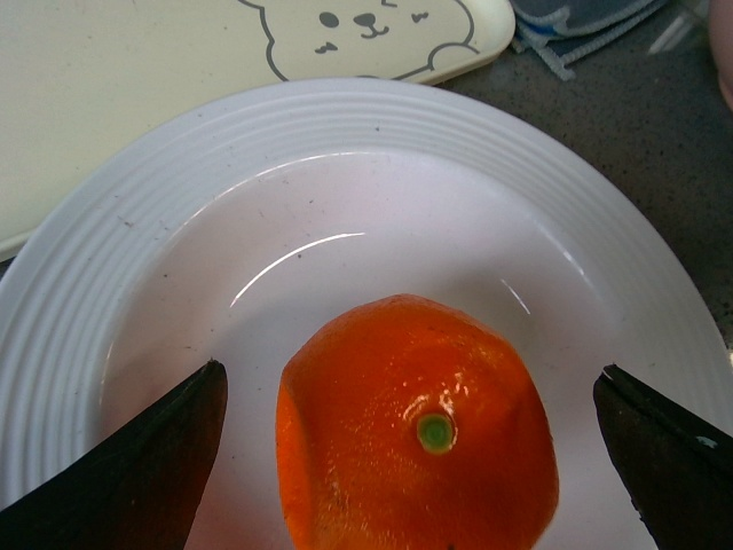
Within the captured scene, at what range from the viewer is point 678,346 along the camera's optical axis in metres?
0.144

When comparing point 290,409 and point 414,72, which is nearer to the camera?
point 290,409

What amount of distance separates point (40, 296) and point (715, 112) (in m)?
0.306

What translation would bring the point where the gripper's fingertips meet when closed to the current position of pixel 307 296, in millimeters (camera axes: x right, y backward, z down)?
(-28, -51, -17)

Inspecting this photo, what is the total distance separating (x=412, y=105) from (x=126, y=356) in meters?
0.122

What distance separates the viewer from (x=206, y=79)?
191mm

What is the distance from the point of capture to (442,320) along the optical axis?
0.331 ft

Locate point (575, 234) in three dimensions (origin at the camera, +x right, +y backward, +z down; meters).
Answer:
(0.072, -0.156, -0.016)

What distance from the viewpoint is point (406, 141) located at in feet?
0.521

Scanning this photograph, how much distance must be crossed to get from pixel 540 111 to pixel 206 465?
0.208m

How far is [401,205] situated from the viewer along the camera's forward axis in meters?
0.162

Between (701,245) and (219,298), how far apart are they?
20.4cm

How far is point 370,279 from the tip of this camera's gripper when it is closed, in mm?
61

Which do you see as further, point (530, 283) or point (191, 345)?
point (530, 283)

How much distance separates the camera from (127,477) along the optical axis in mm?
66

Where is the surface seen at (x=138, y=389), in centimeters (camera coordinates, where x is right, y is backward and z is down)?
(-6.1, -12.2, 2.9)

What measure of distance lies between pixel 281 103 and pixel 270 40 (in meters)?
0.074

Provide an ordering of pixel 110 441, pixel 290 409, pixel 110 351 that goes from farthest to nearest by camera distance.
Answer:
pixel 110 351
pixel 290 409
pixel 110 441

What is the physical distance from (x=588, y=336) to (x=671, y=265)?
0.037 m

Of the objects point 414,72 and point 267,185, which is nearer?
point 267,185

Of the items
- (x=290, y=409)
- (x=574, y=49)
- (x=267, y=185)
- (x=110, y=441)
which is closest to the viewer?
(x=110, y=441)

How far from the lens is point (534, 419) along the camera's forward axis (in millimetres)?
95

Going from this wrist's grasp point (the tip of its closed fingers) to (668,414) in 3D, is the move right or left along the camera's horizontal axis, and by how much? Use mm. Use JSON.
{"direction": "right", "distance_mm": 46}

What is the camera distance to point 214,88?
7.47 inches

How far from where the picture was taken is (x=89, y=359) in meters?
0.115

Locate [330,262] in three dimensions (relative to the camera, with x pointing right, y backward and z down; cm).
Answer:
(-1.2, -15.8, -0.6)

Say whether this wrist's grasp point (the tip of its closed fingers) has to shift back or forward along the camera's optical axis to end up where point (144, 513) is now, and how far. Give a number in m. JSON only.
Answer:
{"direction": "back", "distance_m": 0.030}
